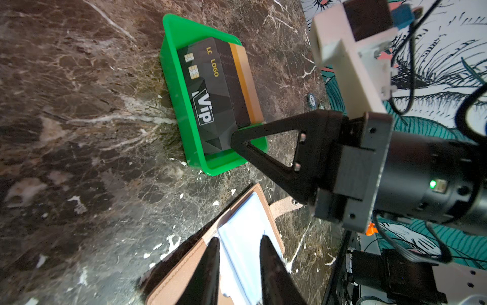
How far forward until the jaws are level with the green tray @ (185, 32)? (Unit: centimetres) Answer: ~12 cm
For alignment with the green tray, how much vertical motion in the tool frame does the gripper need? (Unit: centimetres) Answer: up: 11 cm
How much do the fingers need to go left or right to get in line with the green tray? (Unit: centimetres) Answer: left: 5 cm
